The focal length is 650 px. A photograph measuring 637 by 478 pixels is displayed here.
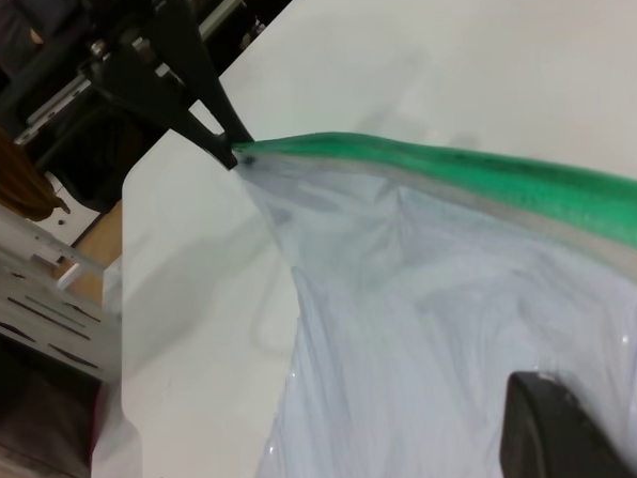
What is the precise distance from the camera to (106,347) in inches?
47.42

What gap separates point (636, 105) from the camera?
305 mm

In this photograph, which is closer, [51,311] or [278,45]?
[278,45]

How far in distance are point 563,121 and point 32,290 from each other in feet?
3.389

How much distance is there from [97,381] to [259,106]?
0.780 metres

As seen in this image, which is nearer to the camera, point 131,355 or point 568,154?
point 568,154

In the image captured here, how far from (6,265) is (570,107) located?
1.041 m

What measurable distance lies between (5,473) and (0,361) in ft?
0.687

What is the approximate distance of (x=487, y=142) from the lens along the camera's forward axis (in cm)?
36.0

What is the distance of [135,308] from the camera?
590 millimetres

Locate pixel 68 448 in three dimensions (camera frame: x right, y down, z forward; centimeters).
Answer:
(-45.5, 38.3, 119.1)

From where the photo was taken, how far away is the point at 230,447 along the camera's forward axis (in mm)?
398

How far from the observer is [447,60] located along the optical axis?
0.428 m

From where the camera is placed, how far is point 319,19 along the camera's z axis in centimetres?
60.3

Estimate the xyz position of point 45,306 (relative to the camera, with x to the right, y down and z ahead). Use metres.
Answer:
(-0.477, 0.118, 1.138)

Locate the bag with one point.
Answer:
(421, 329)

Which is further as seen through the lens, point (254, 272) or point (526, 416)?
point (254, 272)

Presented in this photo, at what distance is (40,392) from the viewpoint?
3.748 ft
